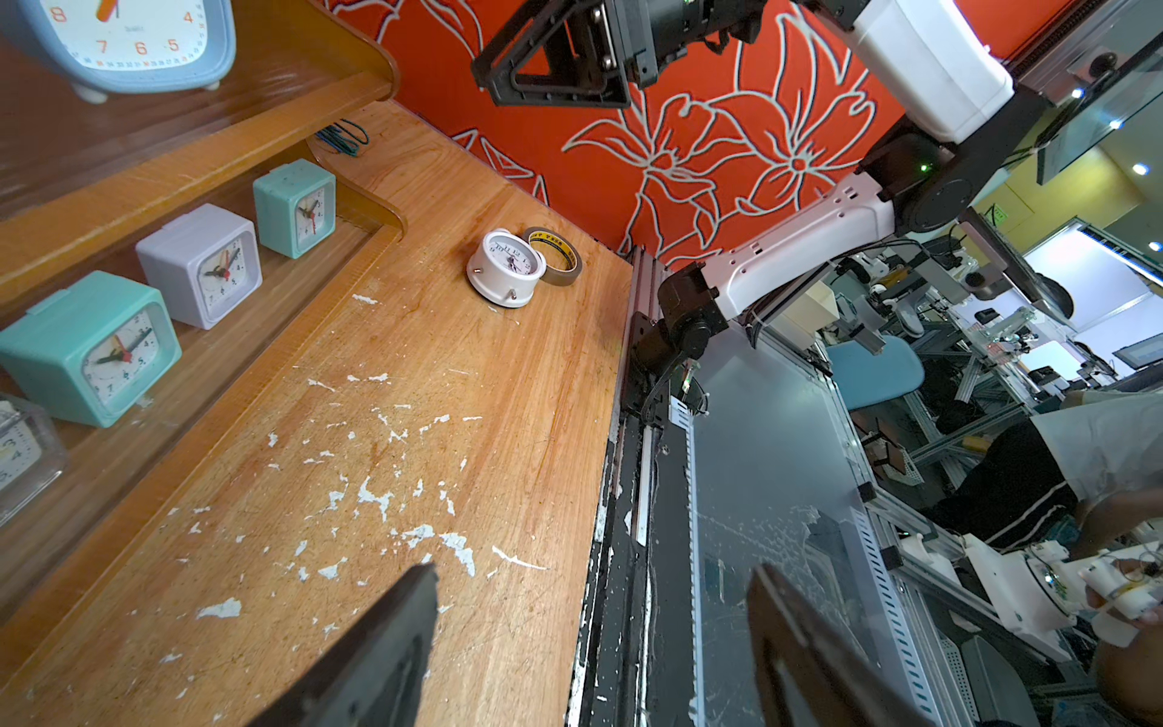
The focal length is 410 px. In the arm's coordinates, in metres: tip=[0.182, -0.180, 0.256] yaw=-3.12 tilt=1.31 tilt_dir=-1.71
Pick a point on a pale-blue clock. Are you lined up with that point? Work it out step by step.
Pale-blue clock: at (296, 190)
Spot straight below the gripper: (385, 714)
Offset right in the picture ≈ -0.187 m
Offset up in the picture ≈ 0.294 m
Picture right, in the arm's axes = (cos(yaw), sin(yaw)) = (cos(-3.12), sin(-3.12)) = (-1.000, -0.022)
Picture up, in the arm's axes = (-sin(yaw), cos(yaw)) = (0.022, -1.000)
Move = offset right × picture right + offset up × picture up = -0.187 × (-1.000, -0.022) + 0.294 × (0.022, -1.000) = (0.193, -0.290) m
New position = tip + move = (0.182, -0.180) + (0.193, -0.290) = (0.375, -0.470) m
Distance to move = √(0.193² + (-0.290)²) = 0.348 m
Lined up (within 0.02 m)? 0.348 ≥ 0.02, so no
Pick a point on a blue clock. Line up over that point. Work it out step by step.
Blue clock: at (139, 46)
Spot straight below the gripper: (385, 714)
Offset right in the picture ≈ -0.230 m
Offset up in the picture ≈ 0.220 m
Picture right, in the arm's axes = (cos(yaw), sin(yaw)) = (cos(-3.12), sin(-3.12)) = (-1.000, -0.022)
Picture up, in the arm's axes = (-sin(yaw), cos(yaw)) = (0.022, -1.000)
Move = offset right × picture right + offset up × picture up = -0.230 × (-1.000, -0.022) + 0.220 × (0.022, -1.000) = (0.235, -0.215) m
New position = tip + move = (0.182, -0.180) + (0.235, -0.215) = (0.417, -0.395) m
Distance to move = √(0.235² + (-0.215)²) = 0.319 m
Lined up before the move (within 0.02 m)? 0.319 ≥ 0.02, so no
